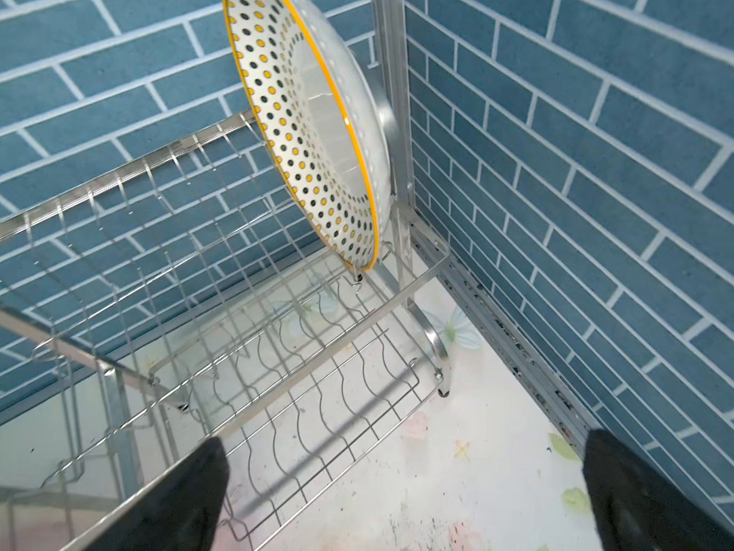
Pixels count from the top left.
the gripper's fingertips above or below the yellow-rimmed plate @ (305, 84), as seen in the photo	below
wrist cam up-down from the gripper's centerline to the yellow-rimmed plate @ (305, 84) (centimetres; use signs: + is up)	+6.3
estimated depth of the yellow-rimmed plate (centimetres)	29.4
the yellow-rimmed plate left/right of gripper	left
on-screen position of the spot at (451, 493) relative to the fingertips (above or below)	below
